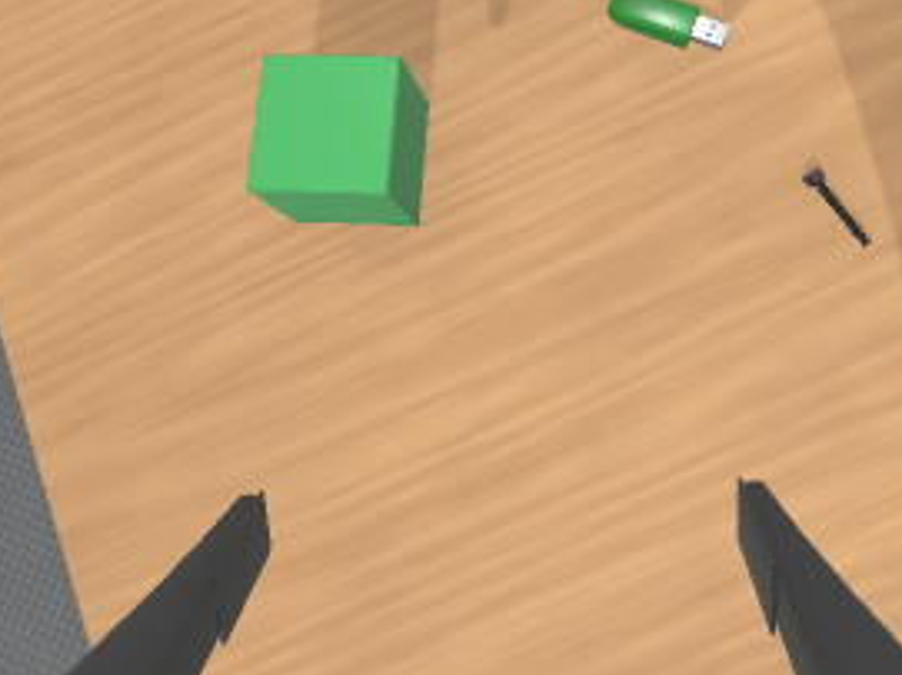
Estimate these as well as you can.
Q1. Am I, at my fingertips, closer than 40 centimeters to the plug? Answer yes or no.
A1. Yes.

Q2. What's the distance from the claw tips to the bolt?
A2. 20.7 centimeters.

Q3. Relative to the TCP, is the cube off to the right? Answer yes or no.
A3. No.

